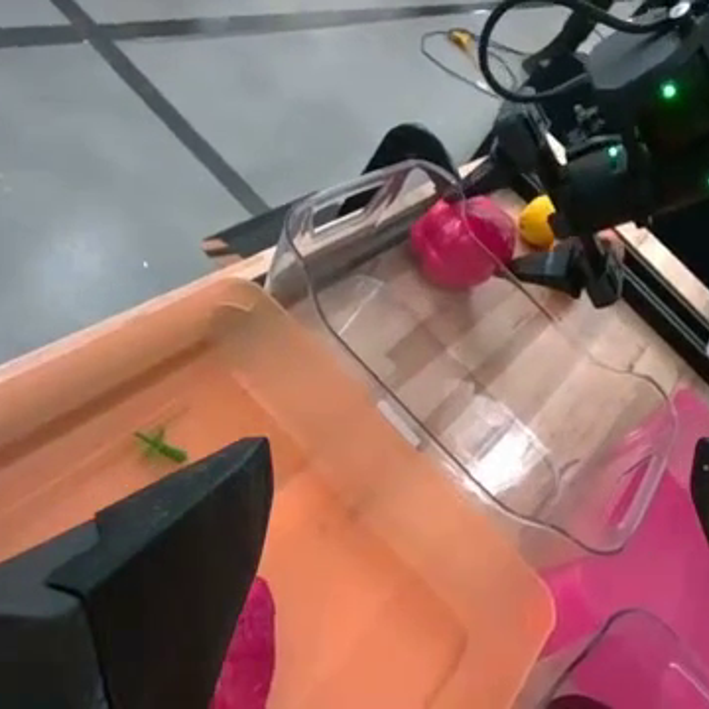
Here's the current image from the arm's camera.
the yellow fruit at 530,219 → the red blob at 463,229 length: 14 cm
the red blob at 463,229 width: 9 cm
the yellow fruit at 530,219 observed depth: 64 cm
